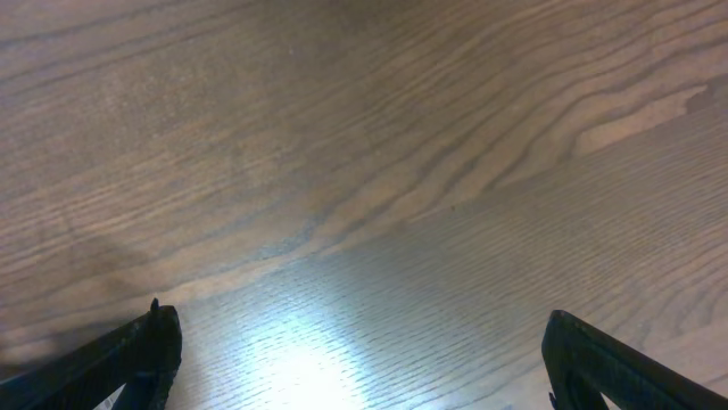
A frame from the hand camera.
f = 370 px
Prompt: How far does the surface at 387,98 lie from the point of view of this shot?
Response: 11.2 inches

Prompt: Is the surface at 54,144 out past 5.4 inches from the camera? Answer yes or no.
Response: yes

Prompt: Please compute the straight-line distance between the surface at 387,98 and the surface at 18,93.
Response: 10.8 inches

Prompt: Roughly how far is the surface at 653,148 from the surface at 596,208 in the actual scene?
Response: 2.6 inches

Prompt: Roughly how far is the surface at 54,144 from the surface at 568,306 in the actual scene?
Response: 16.8 inches

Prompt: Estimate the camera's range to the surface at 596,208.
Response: 11.8 inches

